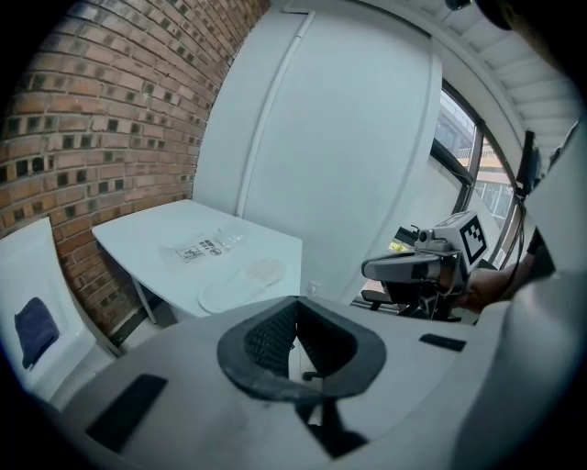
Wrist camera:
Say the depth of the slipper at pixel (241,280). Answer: 37.6 cm.
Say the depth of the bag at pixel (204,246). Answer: 44.8 cm.
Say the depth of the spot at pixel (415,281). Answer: 13.3 cm.
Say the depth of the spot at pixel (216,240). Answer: 50.7 cm.
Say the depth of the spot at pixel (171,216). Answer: 53.3 cm.
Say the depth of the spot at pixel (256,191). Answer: 80.1 cm.
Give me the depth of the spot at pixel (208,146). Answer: 72.6 cm.
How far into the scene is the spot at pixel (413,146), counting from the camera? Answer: 59.4 cm.
